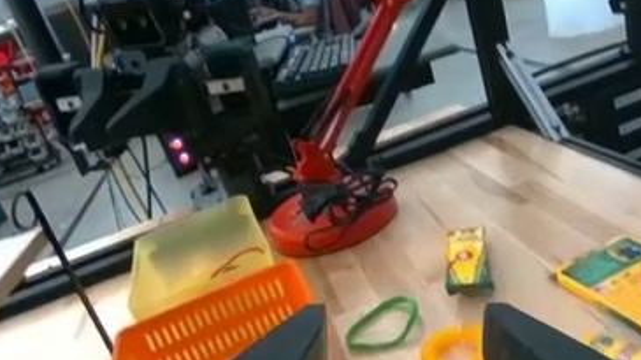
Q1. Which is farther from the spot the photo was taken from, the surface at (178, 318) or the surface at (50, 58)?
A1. The surface at (50, 58).

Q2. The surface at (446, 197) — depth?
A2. 61.6 cm.

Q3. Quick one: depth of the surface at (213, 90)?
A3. 45.8 cm.

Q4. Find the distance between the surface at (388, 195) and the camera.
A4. 60.3 cm.

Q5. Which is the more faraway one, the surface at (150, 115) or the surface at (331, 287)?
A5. The surface at (331, 287).

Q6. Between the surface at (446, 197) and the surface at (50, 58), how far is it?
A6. 83.7 cm.

